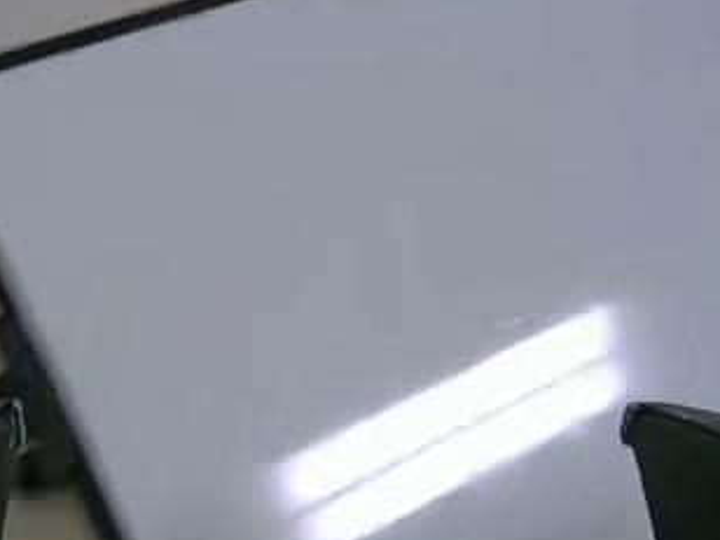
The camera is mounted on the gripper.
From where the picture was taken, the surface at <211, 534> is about 162 mm away.
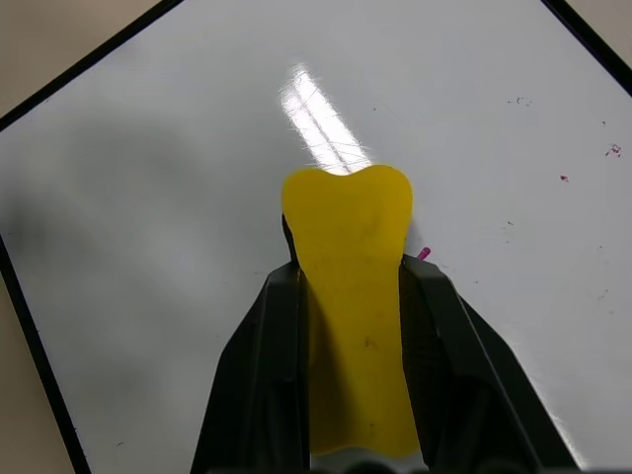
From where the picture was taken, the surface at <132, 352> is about 123 mm away.
